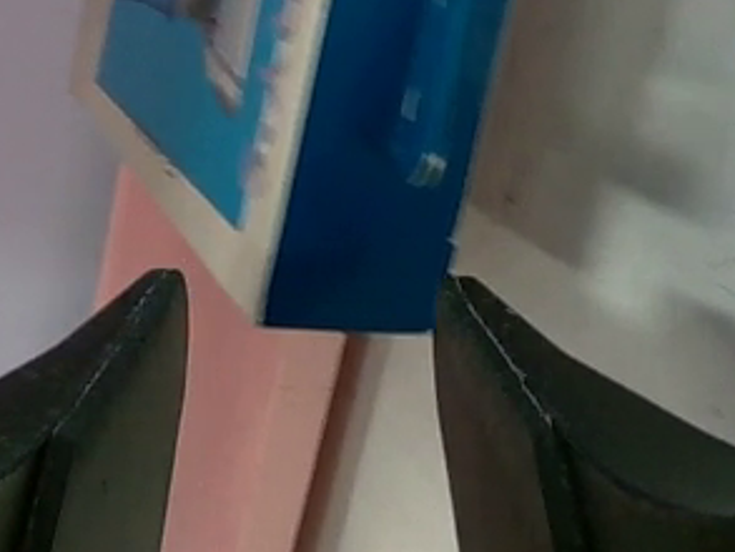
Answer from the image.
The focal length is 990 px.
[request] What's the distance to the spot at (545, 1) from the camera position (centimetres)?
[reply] 19.7 cm
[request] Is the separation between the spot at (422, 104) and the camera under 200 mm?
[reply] yes
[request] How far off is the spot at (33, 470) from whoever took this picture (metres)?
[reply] 0.078 m
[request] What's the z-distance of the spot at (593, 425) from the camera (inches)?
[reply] 3.5 in
